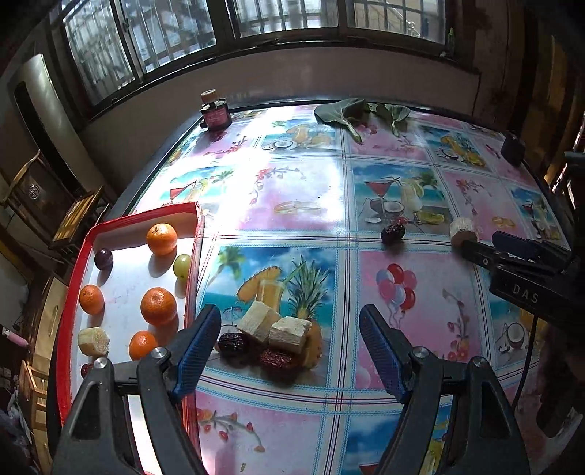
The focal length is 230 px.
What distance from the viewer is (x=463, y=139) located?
0.318m

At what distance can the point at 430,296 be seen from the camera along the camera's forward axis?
0.175m

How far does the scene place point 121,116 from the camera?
3.262 feet

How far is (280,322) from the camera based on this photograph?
0.160 metres

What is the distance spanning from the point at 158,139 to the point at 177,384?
5.240 ft

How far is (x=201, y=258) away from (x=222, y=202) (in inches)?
3.33

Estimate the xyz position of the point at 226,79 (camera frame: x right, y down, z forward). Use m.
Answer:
(-0.334, -0.877, 0.905)

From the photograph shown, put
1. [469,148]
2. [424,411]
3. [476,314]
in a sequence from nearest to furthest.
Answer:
[424,411]
[476,314]
[469,148]

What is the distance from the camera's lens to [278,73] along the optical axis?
88.3 centimetres

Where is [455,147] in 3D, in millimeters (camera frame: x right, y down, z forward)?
(306, -185, 303)

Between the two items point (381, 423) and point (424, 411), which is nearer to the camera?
point (424, 411)

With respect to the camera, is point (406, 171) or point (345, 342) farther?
point (406, 171)

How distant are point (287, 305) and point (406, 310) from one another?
0.346ft

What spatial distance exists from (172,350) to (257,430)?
122mm

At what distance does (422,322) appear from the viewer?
163 millimetres

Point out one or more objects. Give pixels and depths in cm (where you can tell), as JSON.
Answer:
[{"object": "red-rimmed tray", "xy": [88, 242]}, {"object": "green grape", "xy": [181, 265], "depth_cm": 20.6}, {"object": "pale chunk", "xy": [93, 341]}, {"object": "purple grape", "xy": [103, 258], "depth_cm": 22.0}, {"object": "small dark bottle", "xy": [215, 113], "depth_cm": 38.7}]

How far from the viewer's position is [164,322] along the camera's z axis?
0.176 metres

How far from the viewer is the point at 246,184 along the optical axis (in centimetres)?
29.5
